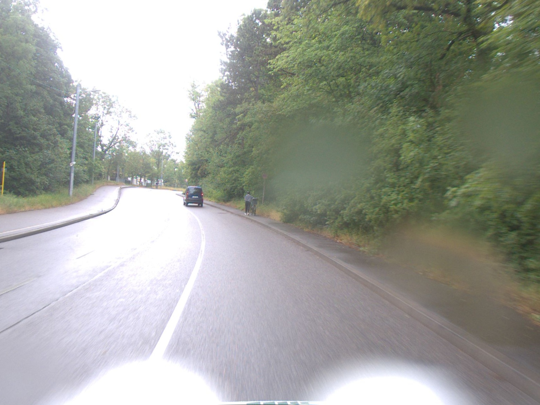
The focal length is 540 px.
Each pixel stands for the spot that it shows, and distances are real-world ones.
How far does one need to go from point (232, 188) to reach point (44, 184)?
809 inches

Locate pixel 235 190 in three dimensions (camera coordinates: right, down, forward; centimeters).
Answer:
(-315, -105, 5023)

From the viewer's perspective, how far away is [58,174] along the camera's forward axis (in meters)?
42.7

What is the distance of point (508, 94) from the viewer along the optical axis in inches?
278

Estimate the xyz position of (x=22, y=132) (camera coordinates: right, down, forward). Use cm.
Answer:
(-1819, -488, 3980)

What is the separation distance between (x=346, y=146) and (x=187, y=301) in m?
8.76

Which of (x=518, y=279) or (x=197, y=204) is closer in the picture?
(x=518, y=279)

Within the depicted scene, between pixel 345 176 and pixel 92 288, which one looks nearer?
pixel 92 288

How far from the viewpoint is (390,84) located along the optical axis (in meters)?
16.6

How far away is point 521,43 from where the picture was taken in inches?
268

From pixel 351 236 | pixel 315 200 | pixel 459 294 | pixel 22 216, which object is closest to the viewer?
pixel 459 294

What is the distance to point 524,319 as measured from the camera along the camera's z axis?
657 centimetres

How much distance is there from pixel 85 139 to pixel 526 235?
65.3m

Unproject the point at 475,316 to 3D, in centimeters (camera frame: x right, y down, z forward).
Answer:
(248, 132, 664)

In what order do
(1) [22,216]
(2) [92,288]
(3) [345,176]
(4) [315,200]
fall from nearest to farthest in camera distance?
(2) [92,288], (3) [345,176], (4) [315,200], (1) [22,216]

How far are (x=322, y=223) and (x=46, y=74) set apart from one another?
31.4m

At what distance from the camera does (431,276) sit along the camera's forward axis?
1010 cm

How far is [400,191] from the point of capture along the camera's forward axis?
1331 cm

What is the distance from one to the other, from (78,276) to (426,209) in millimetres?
7718

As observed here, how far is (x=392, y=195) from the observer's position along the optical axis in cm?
1276

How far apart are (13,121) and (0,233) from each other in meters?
26.8

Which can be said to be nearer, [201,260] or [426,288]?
[426,288]

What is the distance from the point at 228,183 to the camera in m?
50.1
